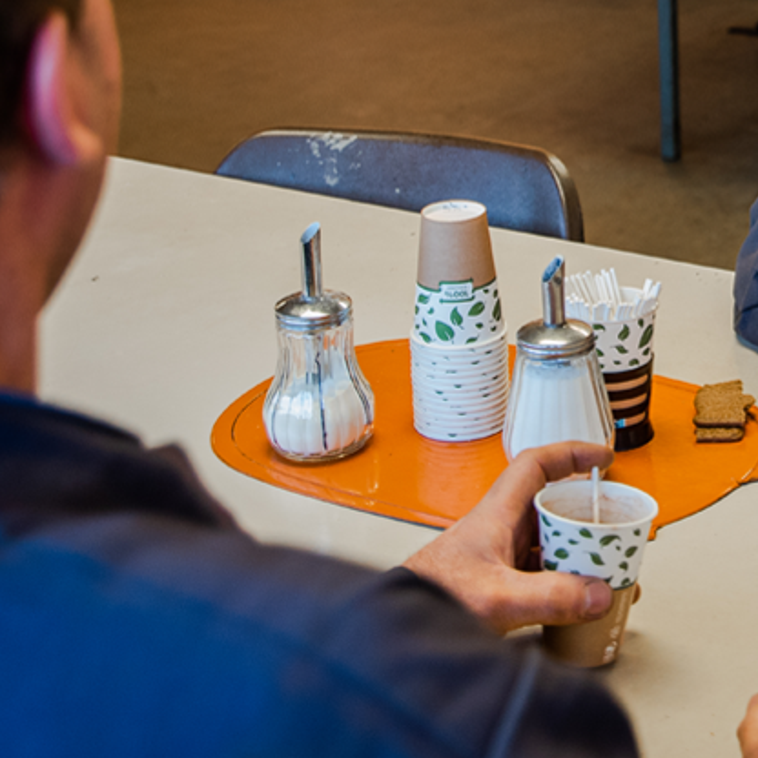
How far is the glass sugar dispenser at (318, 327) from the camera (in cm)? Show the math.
Edge pixels: (316, 223), (315, 464)
True size: about 18.6 cm
Size in pixels = sqrt((316 - 315)^2 + (464 - 223)^2) = 241 px
Focal length: about 1940 px
Distance = focal length * true size / size in pixels = 1940 * 18.6 / 241 = 149.7 cm
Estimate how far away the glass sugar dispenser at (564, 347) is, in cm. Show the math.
Edge pixels: (554, 257), (580, 441)
True size: about 13.9 cm
Size in pixels = sqrt((580 - 554)^2 + (441 - 257)^2) = 186 px
Distance = focal length * true size / size in pixels = 1940 * 13.9 / 186 = 145.0 cm
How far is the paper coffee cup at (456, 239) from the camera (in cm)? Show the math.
Edge pixels: (456, 200), (456, 282)
True size: about 6.5 cm
Size in pixels = 282 - 200 = 82 px
Distance = focal length * true size / size in pixels = 1940 * 6.5 / 82 = 153.8 cm
